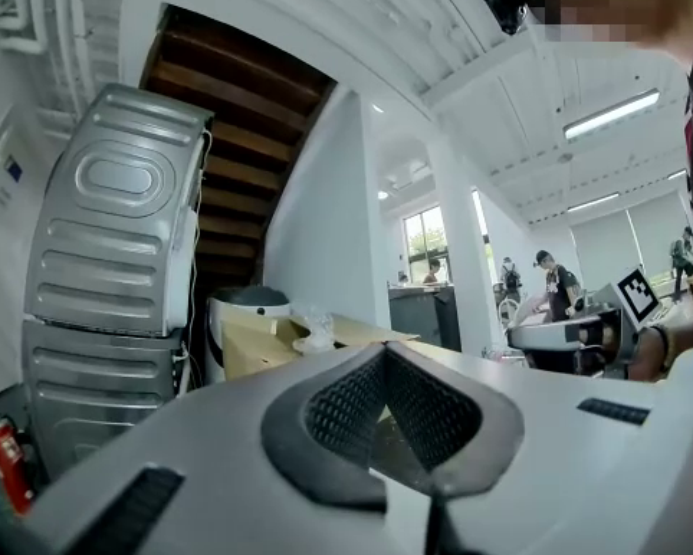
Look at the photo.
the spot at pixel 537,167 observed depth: 200.8 centimetres
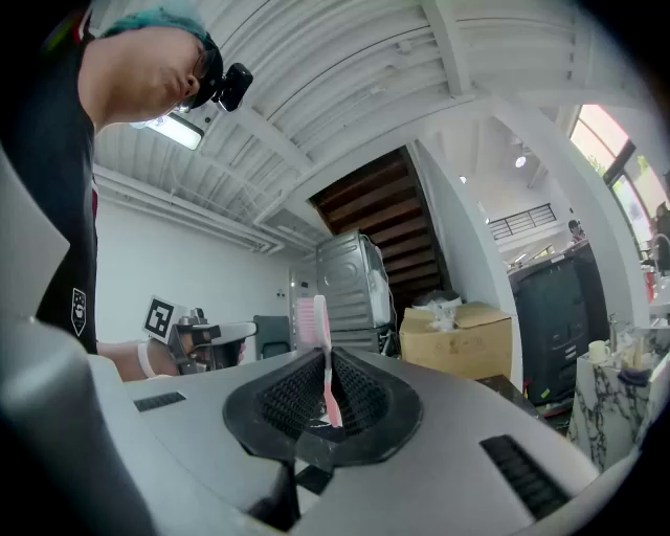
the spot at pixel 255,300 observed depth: 227.9 centimetres
